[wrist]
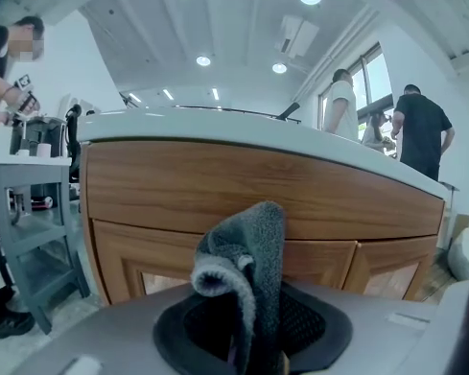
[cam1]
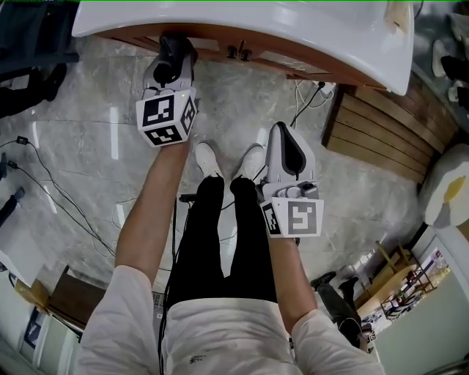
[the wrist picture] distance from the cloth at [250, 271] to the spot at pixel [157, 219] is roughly 3.4 in
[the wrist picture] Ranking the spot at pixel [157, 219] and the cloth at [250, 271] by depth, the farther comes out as the spot at pixel [157, 219].
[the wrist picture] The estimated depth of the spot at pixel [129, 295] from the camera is 4.6 in.
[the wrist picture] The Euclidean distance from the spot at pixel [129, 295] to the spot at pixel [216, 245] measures 5.0 in.
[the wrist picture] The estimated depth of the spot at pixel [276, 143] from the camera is 4.4 in.
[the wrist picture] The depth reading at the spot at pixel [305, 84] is 188.5 in.
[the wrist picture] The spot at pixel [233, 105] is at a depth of 225.8 in.
